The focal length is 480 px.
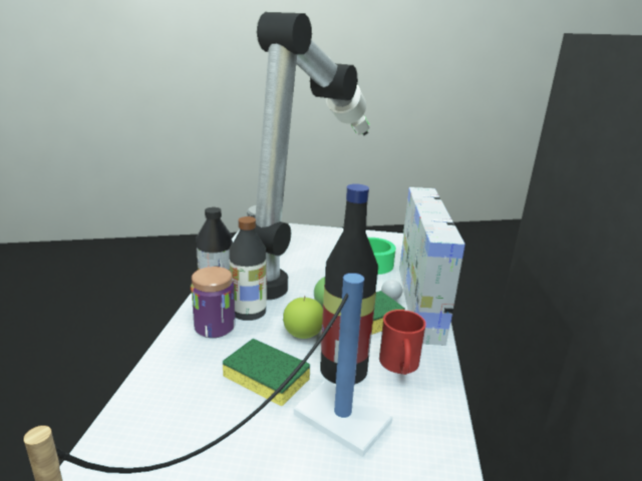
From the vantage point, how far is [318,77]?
0.889m

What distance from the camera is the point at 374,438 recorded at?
2.038 feet

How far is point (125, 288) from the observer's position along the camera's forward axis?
2725 millimetres

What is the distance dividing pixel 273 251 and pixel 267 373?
259 millimetres

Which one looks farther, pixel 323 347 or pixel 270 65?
pixel 270 65

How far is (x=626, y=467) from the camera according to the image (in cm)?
65.9

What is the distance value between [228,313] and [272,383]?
17.5 centimetres

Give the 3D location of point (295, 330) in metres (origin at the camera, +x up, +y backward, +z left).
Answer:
(-0.149, -0.802, 0.043)

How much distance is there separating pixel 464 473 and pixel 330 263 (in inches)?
12.32

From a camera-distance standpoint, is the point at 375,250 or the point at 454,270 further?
the point at 375,250

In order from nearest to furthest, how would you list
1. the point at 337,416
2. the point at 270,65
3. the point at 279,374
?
the point at 337,416, the point at 279,374, the point at 270,65

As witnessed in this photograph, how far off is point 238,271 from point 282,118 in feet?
0.910

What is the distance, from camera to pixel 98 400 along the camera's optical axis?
192.2 cm

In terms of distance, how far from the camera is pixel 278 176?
87.4cm

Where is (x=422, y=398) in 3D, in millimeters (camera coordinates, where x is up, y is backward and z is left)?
(-233, -710, -150)

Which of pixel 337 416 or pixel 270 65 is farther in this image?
pixel 270 65

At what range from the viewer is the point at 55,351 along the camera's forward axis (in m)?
2.190

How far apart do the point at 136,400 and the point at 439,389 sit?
1.453 feet

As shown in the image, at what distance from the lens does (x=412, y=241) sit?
0.919 meters

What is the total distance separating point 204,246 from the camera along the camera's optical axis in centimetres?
87.9

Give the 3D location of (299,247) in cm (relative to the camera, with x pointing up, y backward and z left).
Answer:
(-1.6, -117.4, 5.3)

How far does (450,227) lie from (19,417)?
1.832 metres

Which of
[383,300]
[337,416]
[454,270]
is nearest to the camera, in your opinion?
[337,416]
